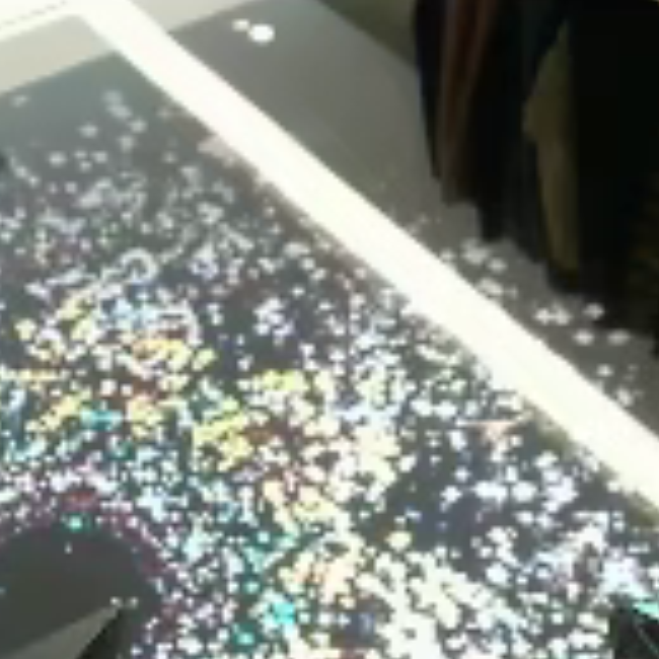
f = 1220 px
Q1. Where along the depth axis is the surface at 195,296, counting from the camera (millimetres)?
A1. about 823 mm

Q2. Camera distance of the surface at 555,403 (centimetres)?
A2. about 77 cm

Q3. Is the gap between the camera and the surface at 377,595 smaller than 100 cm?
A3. yes

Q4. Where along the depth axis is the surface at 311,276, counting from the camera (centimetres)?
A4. about 84 cm

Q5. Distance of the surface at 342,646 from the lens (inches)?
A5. about 25 in

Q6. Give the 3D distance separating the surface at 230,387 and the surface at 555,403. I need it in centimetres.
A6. about 21 cm

